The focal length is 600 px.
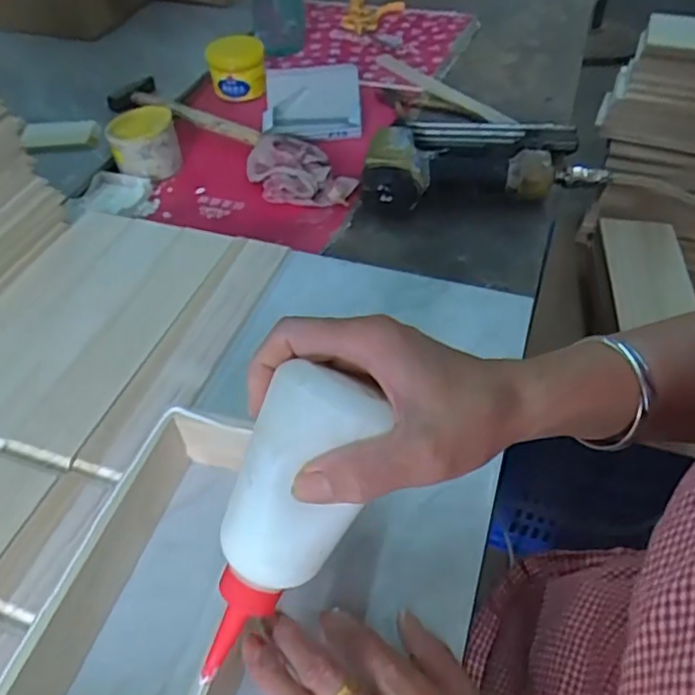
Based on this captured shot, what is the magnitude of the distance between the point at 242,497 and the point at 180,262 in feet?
1.202

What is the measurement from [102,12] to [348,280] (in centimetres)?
85.6

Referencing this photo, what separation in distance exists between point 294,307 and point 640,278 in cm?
63.7

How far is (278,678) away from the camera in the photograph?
0.290 m

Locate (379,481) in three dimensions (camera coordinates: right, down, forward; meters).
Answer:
(0.013, 0.055, 0.244)

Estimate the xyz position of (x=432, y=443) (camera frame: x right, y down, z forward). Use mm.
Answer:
(36, 40, 250)

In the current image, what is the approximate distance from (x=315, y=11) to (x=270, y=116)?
1.462 ft

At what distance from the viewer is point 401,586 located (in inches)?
14.52

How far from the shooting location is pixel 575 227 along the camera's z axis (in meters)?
0.984

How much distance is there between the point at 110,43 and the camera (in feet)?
3.545

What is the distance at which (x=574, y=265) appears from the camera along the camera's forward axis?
100.4cm

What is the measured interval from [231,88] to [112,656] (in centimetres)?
74.4

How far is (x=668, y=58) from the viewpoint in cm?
76.7

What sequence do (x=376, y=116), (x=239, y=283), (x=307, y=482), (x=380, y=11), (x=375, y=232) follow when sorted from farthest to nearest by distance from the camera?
(x=380, y=11)
(x=376, y=116)
(x=375, y=232)
(x=239, y=283)
(x=307, y=482)

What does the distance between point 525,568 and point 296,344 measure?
0.287 m

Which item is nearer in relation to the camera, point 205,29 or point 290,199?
point 290,199

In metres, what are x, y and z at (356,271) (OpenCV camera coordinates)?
(0.008, -0.071, 0.558)

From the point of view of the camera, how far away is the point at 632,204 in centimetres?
88.0

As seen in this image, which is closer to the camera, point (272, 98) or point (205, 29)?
point (272, 98)

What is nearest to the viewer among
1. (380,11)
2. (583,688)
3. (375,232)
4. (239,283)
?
(583,688)

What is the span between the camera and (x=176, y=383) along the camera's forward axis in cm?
48.0

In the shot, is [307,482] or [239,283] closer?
[307,482]

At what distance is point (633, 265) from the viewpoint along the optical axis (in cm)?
90.4
